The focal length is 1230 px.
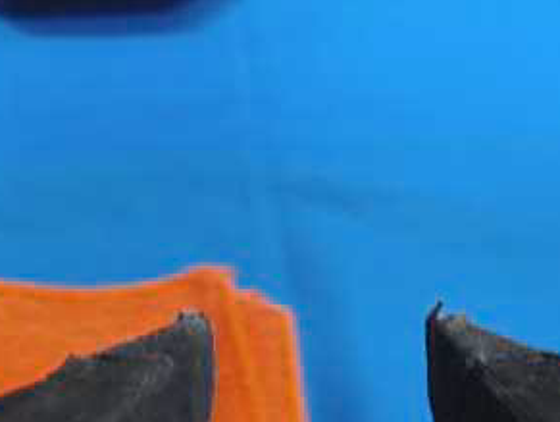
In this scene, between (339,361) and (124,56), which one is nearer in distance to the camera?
(339,361)

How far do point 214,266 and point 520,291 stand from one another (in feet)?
0.421

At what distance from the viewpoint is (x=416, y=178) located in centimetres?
55.9

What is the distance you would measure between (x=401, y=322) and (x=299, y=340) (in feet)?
0.141

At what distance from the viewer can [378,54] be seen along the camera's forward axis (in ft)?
2.038

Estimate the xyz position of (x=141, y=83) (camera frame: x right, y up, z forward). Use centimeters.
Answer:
(-6.8, 6.2, 60.6)

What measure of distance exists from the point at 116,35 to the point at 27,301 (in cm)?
19.7

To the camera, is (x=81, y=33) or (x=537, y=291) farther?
(x=81, y=33)

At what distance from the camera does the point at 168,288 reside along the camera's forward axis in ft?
1.633

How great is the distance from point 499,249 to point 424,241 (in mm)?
32

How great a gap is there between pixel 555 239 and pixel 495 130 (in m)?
0.074

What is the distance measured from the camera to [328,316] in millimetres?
501

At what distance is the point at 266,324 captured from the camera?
476 millimetres

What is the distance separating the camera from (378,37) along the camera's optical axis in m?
0.631

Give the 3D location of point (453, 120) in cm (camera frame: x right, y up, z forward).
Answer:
(8.2, 4.3, 58.6)

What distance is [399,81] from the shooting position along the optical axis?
60.6 centimetres

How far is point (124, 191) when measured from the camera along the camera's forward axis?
553mm

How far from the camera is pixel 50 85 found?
60.6cm

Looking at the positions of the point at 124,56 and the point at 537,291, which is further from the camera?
the point at 124,56

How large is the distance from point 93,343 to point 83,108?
0.162 meters

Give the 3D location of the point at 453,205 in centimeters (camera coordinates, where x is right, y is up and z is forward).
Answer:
(7.7, 0.3, 54.6)
